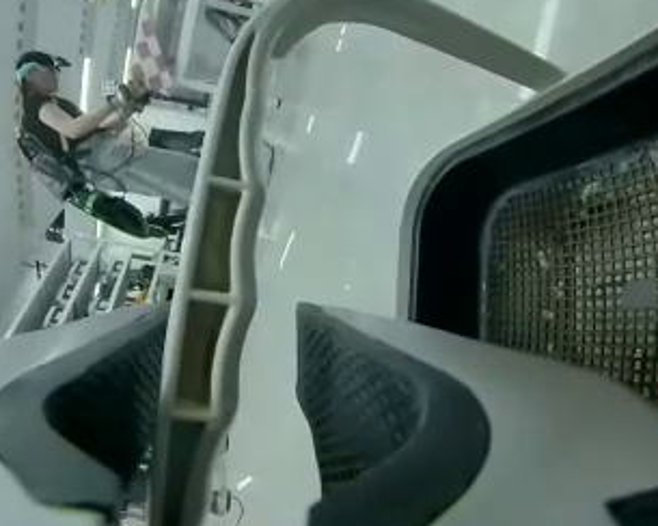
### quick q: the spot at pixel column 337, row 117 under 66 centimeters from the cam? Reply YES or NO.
NO.

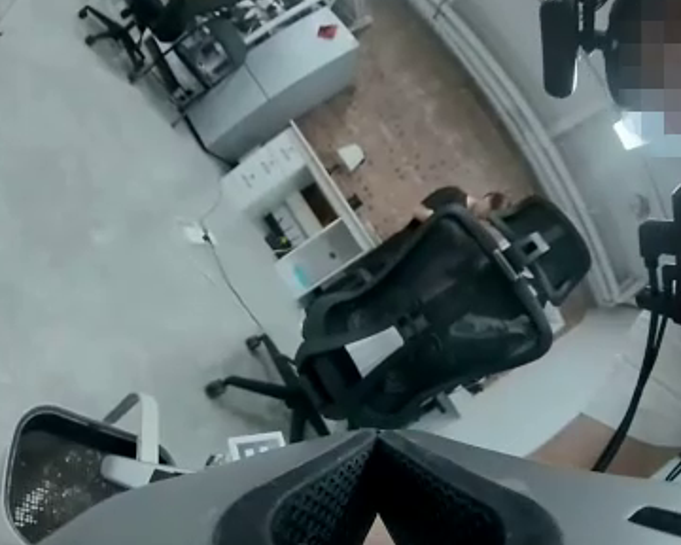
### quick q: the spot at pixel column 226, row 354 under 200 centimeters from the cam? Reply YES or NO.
YES.

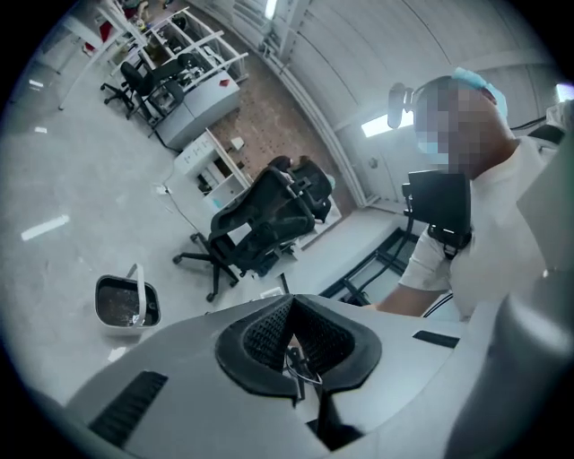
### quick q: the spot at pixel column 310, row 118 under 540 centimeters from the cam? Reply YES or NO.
YES.

